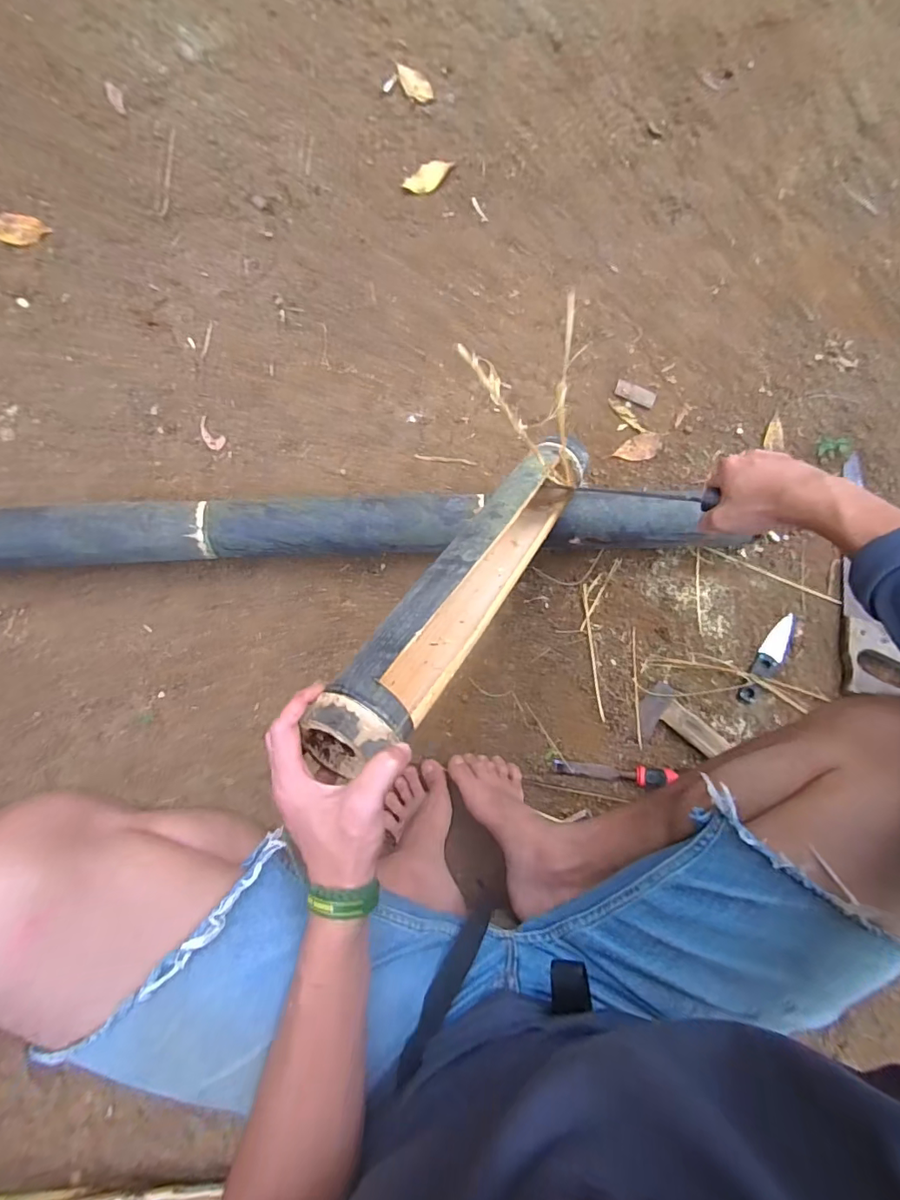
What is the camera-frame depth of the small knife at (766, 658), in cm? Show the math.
Edge pixels: (796, 618), (739, 701)
Actual span across the view ≈ 14.8 cm
Span in the image = √((796 − 739)² + (701 − 618)²) = 101 px
Focal length ≈ 500 px
Distance = focal length × actual span ÷ span in the image = 500 × 14.8 ÷ 101 = 73.3 cm
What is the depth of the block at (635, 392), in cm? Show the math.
Edge pixels: (615, 387), (654, 402)
Actual span across the view ≈ 6.9 cm
Span in the image = √((654 − 615)² + (402 − 387)²) = 42 px
Distance = focal length × actual span ÷ span in the image = 500 × 6.9 ÷ 42 = 82.1 cm
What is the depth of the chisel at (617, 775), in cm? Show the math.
Edge pixels: (551, 767), (675, 781)
Actual span across the view ≈ 17.5 cm
Span in the image = √((675 − 551)² + (781 − 767)²) = 125 px
Distance = focal length × actual span ÷ span in the image = 500 × 17.5 ÷ 125 = 70.0 cm
